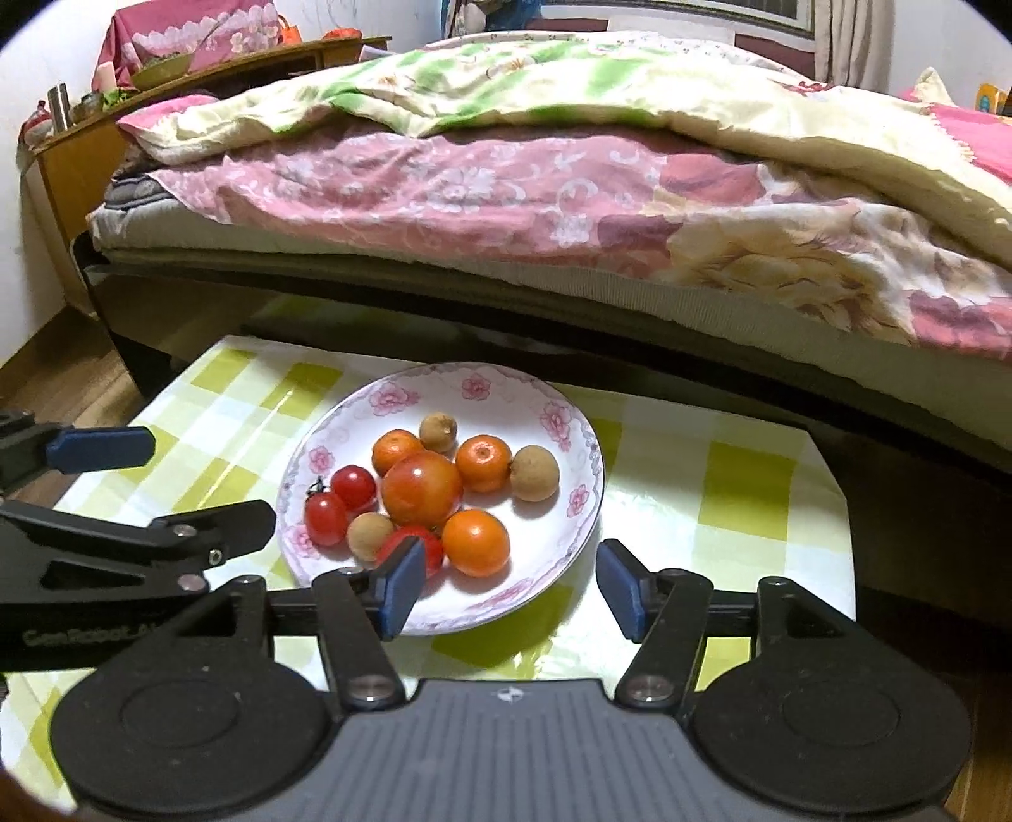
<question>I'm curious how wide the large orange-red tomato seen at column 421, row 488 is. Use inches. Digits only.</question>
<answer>1.5</answer>
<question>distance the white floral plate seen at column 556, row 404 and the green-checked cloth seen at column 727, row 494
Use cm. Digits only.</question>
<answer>11.5</answer>
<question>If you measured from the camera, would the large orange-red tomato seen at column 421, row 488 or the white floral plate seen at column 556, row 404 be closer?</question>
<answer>large orange-red tomato</answer>
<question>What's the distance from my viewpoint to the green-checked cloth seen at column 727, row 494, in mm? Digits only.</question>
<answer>255</answer>
